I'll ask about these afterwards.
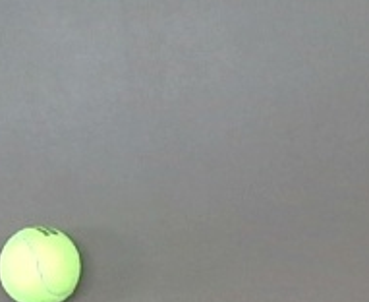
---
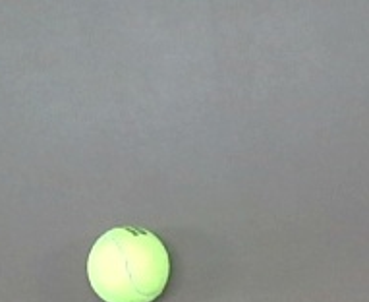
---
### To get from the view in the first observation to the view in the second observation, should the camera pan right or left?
left

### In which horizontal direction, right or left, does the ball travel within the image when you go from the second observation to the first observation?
left

